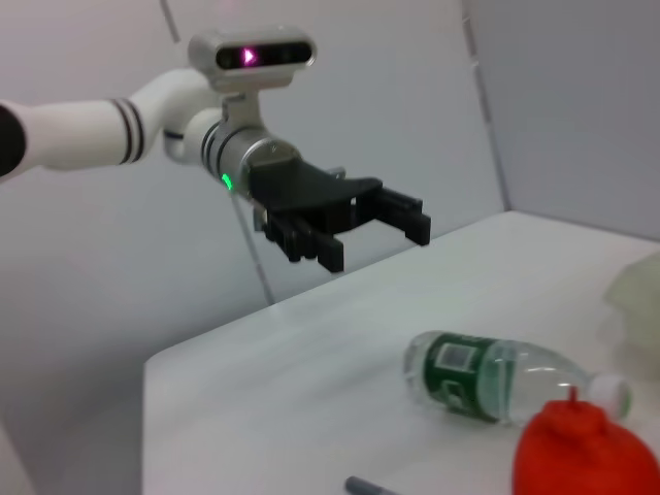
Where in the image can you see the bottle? (495, 376)
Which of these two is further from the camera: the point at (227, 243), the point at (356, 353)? The point at (227, 243).
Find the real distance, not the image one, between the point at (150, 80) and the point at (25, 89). Approximately 5.8 inches.
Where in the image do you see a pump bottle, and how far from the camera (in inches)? Not visible.
